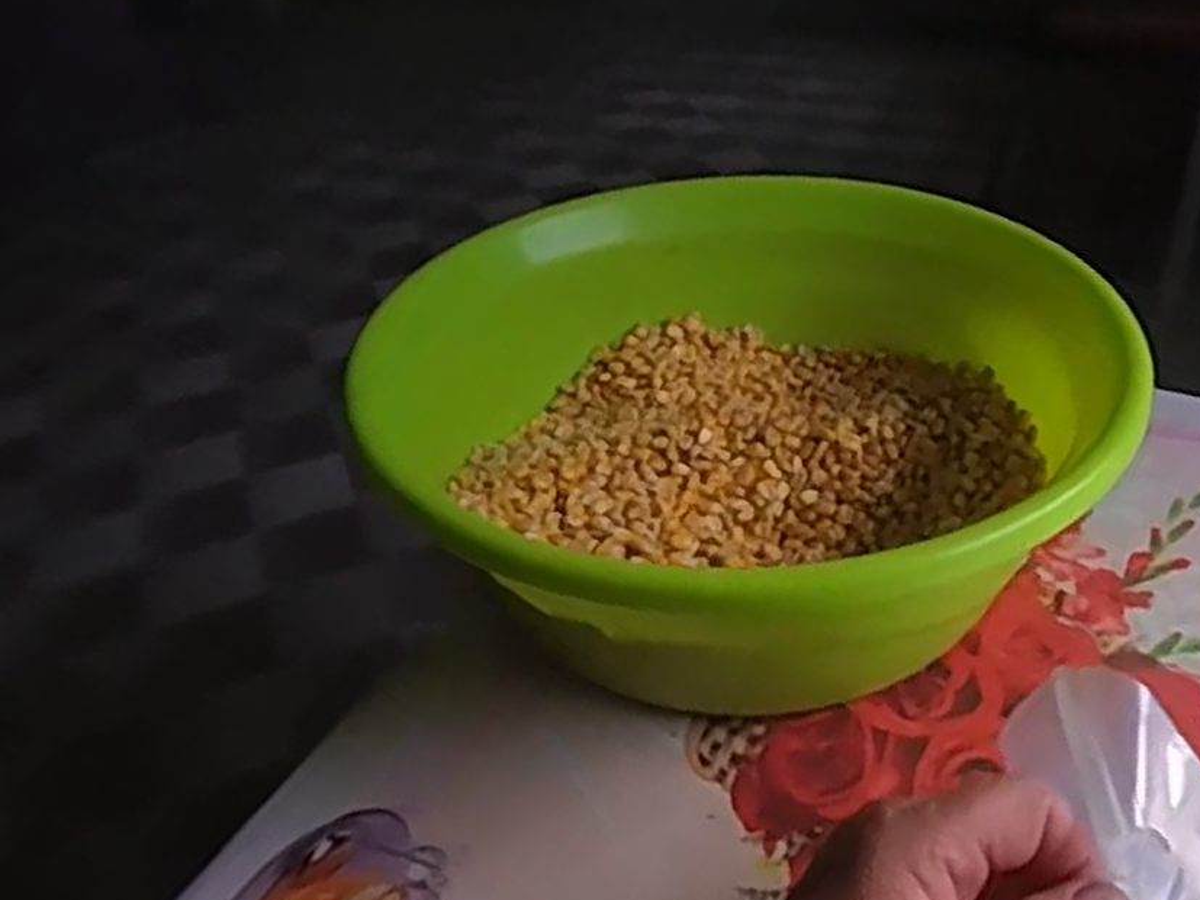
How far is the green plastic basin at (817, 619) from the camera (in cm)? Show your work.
Edge pixels: (346, 413), (1152, 413)
Actual size ≈ 40.8 cm
Size in the image = 1152 − 346 = 806 px
Focal length ≈ 1080 px
Distance = focal length × actual size / size in the image = 1080 × 40.8 / 806 = 54.7 cm
